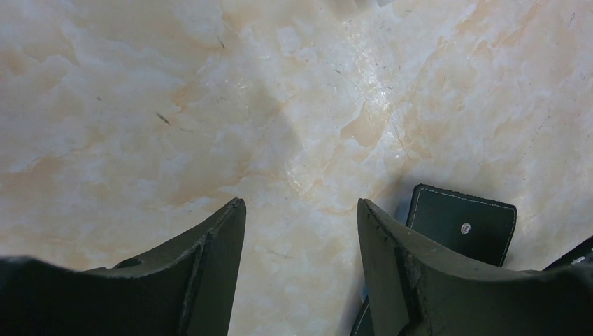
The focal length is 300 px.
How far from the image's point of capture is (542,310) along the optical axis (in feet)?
0.129

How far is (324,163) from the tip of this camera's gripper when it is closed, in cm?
7.3

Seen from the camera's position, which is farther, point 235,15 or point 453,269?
point 235,15

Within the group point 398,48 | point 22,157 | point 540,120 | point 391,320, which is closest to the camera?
point 391,320

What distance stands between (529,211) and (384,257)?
0.267 meters

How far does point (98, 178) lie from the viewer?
0.181m

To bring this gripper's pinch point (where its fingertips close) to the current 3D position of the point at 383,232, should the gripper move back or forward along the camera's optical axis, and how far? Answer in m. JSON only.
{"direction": "back", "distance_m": 0.047}

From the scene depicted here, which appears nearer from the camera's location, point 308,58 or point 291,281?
point 308,58

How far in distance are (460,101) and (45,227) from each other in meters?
0.296

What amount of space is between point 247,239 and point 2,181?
146 mm

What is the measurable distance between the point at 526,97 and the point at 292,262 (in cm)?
23.4

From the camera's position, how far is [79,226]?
18.6cm

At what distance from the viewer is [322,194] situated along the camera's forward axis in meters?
0.223

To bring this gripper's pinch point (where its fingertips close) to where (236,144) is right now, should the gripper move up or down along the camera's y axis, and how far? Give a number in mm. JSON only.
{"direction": "up", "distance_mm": 35}

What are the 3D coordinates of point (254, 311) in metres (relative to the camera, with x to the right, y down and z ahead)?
(-0.037, 0.112, 0.237)

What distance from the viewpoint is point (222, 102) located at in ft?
0.616

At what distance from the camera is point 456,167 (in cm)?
24.8

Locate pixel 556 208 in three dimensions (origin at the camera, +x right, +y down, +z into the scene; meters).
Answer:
(0.252, 0.040, 0.295)

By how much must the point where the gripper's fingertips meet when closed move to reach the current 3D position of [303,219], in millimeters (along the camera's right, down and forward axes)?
(1, 19, 76)

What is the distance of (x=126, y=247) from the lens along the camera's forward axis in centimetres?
19.7

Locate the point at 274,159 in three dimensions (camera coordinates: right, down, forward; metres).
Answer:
(-0.018, -0.006, 0.207)

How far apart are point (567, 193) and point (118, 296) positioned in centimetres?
37.9

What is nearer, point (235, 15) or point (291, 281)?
point (235, 15)

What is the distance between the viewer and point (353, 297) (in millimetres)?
259

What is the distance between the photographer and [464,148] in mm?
245

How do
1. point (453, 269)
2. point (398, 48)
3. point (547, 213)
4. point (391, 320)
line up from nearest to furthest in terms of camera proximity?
point (453, 269) → point (391, 320) → point (398, 48) → point (547, 213)

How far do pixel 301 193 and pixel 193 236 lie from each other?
126mm
